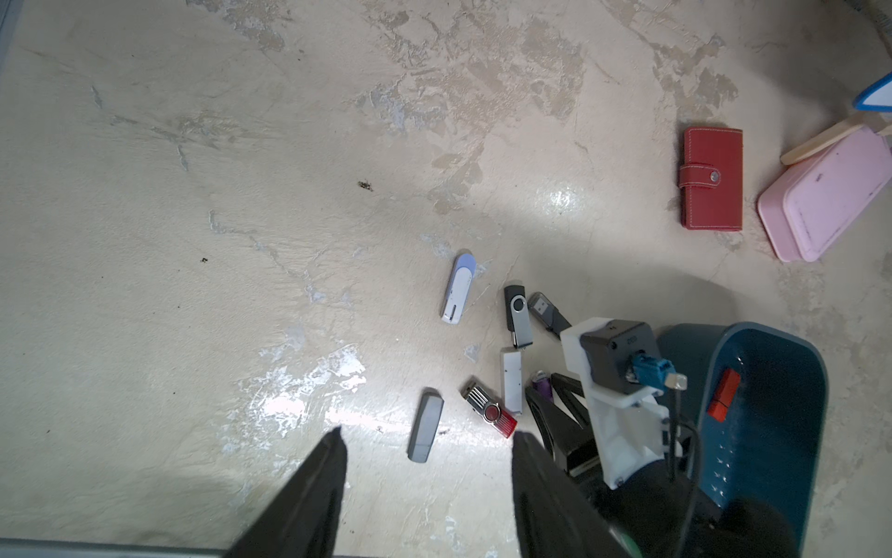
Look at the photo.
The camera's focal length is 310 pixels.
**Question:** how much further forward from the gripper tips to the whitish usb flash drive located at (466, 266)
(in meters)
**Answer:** 0.189 m.

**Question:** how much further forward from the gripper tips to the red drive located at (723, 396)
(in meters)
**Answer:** 0.196 m.

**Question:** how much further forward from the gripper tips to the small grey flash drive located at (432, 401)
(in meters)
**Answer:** 0.131 m.

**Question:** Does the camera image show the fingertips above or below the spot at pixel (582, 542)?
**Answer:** Above.

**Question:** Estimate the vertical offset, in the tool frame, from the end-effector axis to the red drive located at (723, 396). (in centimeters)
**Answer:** Down: 19.1 cm.

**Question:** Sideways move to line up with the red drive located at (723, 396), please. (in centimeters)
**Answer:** Right: 32.8 cm.

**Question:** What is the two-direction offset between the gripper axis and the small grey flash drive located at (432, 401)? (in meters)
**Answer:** Left: 0.004 m and down: 0.127 m.

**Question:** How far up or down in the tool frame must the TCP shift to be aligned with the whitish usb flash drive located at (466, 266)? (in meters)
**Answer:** Down: 0.033 m.

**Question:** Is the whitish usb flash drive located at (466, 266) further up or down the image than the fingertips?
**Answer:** Up.

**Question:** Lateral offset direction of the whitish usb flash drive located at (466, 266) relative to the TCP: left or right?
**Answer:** Right.

